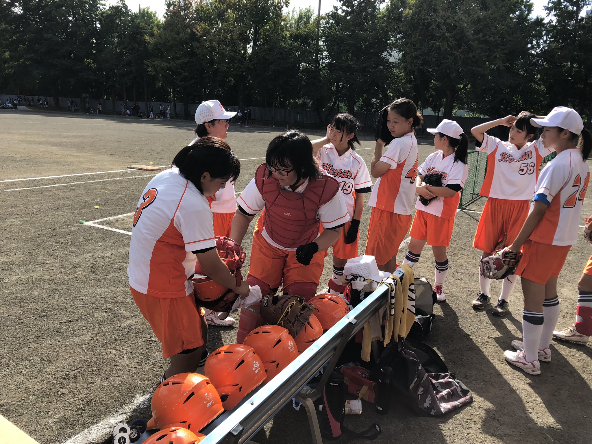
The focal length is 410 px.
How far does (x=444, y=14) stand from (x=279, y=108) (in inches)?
802

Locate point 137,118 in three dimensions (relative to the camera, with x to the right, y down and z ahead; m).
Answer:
(-17.61, -11.45, 45.06)

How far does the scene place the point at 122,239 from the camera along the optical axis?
6.66 meters

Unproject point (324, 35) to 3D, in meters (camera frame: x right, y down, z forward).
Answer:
(3.06, -19.86, 43.19)

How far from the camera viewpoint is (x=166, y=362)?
142 inches

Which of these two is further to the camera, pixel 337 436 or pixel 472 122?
pixel 472 122

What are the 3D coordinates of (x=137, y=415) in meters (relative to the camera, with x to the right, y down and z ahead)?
(-1.15, 1.41, 2.96)

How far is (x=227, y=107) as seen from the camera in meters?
51.1

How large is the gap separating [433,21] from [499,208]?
38.4m

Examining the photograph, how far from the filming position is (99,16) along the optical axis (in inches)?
2094

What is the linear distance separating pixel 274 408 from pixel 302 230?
4.95 feet

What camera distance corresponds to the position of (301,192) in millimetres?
3092

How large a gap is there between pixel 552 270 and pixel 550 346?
1.09m

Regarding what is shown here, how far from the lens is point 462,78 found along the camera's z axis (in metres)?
37.2

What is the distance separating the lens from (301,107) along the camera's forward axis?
4853 centimetres

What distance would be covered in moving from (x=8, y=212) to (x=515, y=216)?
335 inches

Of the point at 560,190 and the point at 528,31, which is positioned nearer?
the point at 560,190

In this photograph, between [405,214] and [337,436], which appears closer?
[337,436]

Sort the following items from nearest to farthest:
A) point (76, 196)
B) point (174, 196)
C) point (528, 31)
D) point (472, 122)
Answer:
point (174, 196)
point (76, 196)
point (528, 31)
point (472, 122)

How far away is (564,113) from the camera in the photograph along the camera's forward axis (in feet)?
11.2

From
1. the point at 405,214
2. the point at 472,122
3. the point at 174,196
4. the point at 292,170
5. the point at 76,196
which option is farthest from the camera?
the point at 472,122

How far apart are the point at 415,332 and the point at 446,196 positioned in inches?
66.5

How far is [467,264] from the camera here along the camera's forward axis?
642 cm
